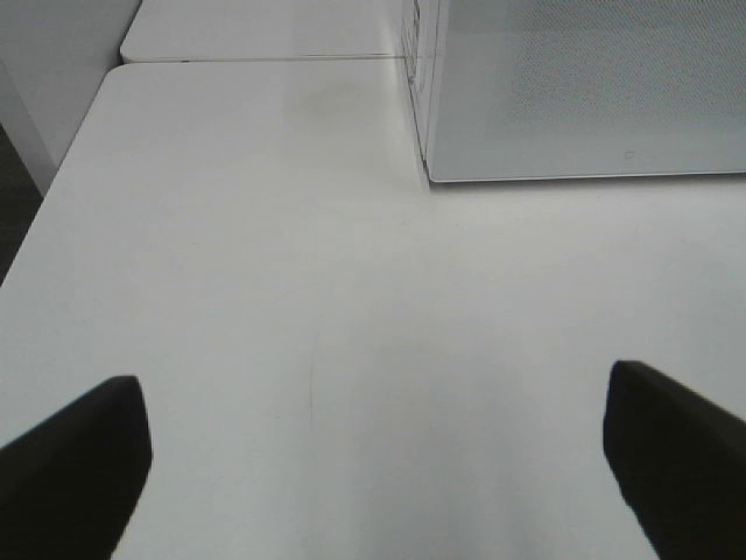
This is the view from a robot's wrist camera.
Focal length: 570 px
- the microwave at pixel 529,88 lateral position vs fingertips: Right 12.9 cm
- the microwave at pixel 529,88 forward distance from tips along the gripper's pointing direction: 36.4 cm
